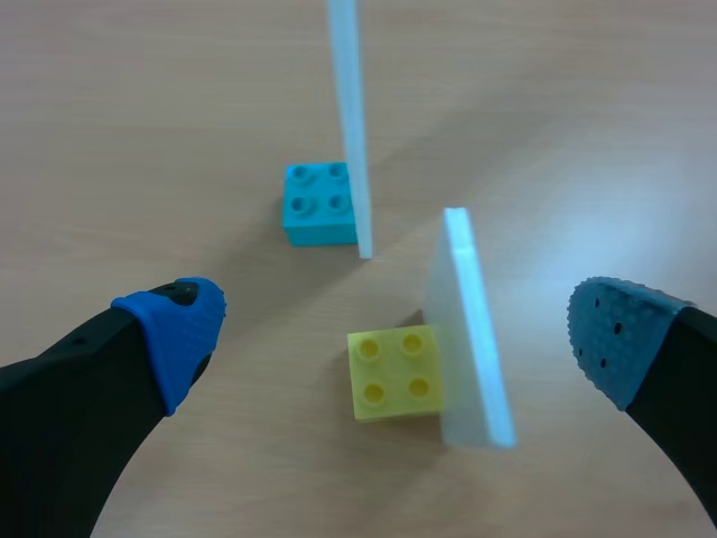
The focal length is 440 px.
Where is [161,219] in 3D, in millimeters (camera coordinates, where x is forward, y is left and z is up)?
(210, 96, 28)

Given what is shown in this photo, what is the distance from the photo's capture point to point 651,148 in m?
0.211

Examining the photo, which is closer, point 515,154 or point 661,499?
point 661,499

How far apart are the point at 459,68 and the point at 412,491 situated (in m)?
0.206

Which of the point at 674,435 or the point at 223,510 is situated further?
the point at 223,510

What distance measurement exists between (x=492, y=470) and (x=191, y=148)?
204 mm

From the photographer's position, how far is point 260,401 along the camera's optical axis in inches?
7.03

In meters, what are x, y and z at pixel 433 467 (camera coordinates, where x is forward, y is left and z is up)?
(0.166, -0.027, -0.072)

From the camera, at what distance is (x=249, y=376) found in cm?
18.2

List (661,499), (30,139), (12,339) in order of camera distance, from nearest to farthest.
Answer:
(661,499)
(12,339)
(30,139)

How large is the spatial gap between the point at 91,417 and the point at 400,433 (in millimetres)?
121

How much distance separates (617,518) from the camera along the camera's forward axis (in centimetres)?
15.7

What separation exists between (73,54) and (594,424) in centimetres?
32.8

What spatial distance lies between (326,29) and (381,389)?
0.205 meters

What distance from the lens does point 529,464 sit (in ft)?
0.540

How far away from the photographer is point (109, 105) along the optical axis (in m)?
0.237

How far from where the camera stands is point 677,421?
0.081m

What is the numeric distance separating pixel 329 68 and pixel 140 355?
202 millimetres

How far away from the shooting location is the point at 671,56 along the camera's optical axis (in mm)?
230

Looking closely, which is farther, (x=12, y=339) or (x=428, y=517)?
(x=12, y=339)

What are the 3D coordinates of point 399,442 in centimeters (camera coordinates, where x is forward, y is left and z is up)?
(17.0, -1.4, -6.4)

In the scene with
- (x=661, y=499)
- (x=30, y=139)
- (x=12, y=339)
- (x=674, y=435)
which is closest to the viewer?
(x=674, y=435)

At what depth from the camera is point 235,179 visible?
216mm
